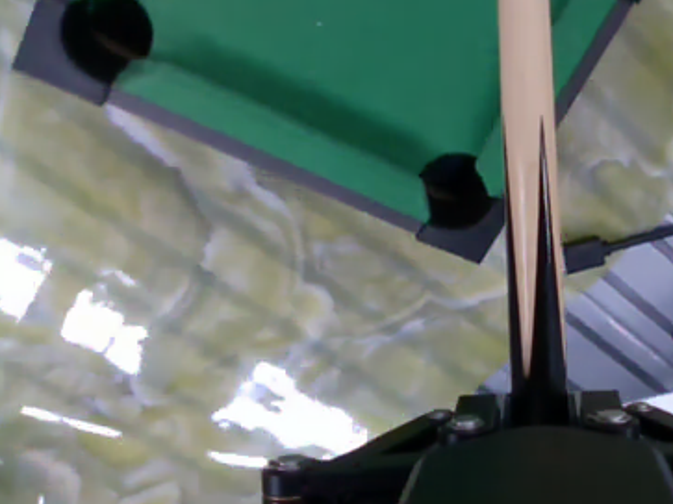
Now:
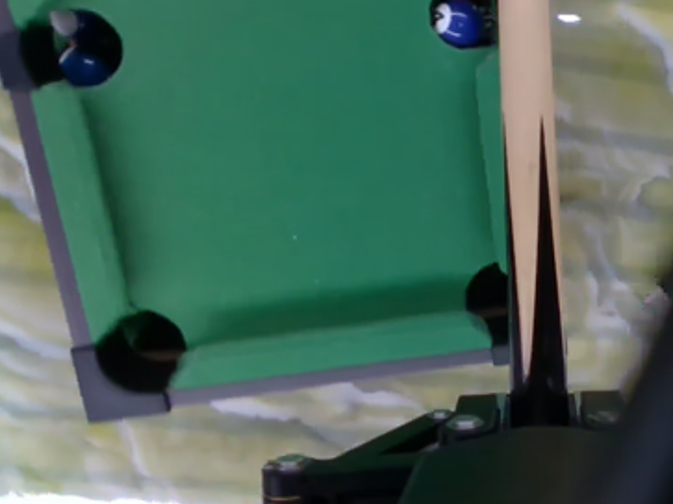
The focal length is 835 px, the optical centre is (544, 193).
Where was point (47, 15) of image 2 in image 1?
out of view
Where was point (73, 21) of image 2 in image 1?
out of view
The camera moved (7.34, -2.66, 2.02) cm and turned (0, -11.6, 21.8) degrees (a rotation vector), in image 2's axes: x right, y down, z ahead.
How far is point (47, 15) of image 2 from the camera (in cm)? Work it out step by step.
In image 1: out of view, so can't triangulate
Depth ≈ 37.2 cm
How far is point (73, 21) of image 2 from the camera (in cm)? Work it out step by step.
In image 1: out of view, so can't triangulate
Depth ≈ 39.4 cm
